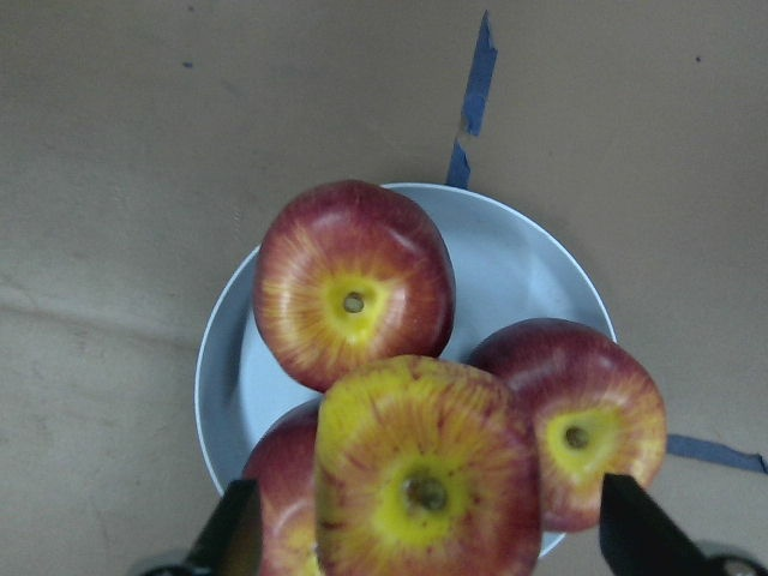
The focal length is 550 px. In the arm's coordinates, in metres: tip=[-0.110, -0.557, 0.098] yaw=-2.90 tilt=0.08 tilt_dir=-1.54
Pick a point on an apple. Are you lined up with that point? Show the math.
Apple: pixel (419, 468)
Spot straight below the gripper: (428, 492)
Error right in the image: about -0.005 m
Error up in the image: about 0.018 m
Image right, in the arm's axes = (cos(yaw), sin(yaw)) = (cos(-2.90), sin(-2.90)) = (-0.971, -0.239)
Image up, in the arm's axes = (-sin(yaw), cos(yaw)) = (0.239, -0.971)
Move = error right * image right + error up * image up = -0.005 * (-0.971, -0.239) + 0.018 * (0.239, -0.971) = (0.009, -0.016) m
Target = tip + move = (-0.110, -0.557) + (0.009, -0.016) = (-0.101, -0.573) m
Distance to move = sqrt(0.009^2 + (-0.016)^2) = 0.018 m
Lined up (within 0.02 m)? 0.018 < 0.02, so yes
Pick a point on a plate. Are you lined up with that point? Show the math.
Plate: pixel (515, 251)
Spot straight below the gripper: (428, 492)
Error right in the image: about 0.046 m
Error up in the image: about 0.072 m
Image right, in the arm's axes = (cos(yaw), sin(yaw)) = (cos(-2.90), sin(-2.90)) = (-0.971, -0.239)
Image up, in the arm's axes = (-sin(yaw), cos(yaw)) = (0.239, -0.971)
Move = error right * image right + error up * image up = 0.046 * (-0.971, -0.239) + 0.072 * (0.239, -0.971) = (-0.027, -0.081) m
Target = tip + move = (-0.110, -0.557) + (-0.027, -0.081) = (-0.137, -0.638) m
Distance to move = sqrt((-0.027)^2 + (-0.081)^2) = 0.085 m
Lined up (within 0.02 m)? 0.085 >= 0.02, so no
